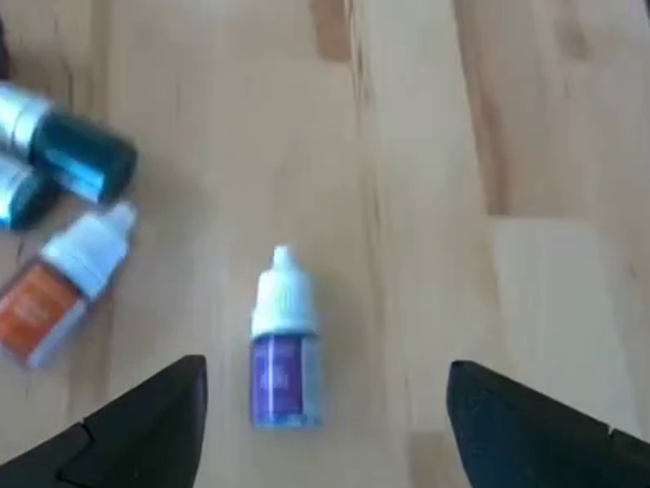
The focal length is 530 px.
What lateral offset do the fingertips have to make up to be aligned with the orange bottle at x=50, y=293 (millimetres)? left 69 millimetres
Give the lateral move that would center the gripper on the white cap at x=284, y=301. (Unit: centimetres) left 1.2 centimetres
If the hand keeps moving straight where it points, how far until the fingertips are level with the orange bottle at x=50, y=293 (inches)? approx. 1.0 inches
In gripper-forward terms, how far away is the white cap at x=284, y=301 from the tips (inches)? approx. 1.4 inches
